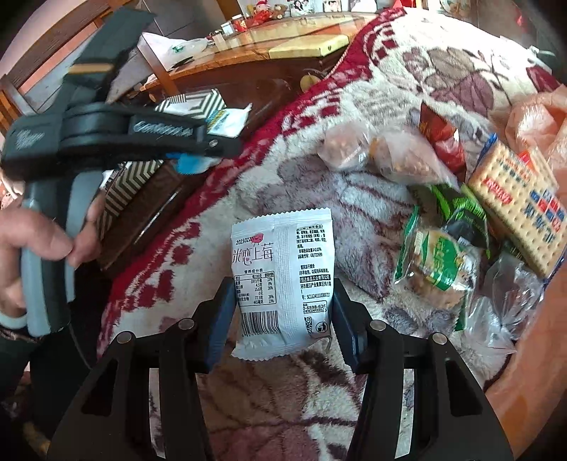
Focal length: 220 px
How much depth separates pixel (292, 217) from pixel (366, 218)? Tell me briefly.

Estimated 2.9 centimetres.

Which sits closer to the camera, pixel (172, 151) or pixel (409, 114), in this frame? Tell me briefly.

The nearer one is pixel (172, 151).

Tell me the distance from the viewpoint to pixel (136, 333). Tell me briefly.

It's about 16.2 centimetres away.

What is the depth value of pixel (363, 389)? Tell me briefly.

10.4 centimetres from the camera.

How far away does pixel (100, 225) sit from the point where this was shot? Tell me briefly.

Maybe 22.9 centimetres.

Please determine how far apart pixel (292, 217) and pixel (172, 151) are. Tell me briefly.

Just about 7.8 centimetres.

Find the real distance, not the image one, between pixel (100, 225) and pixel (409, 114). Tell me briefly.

Best guess: 43.0 centimetres.

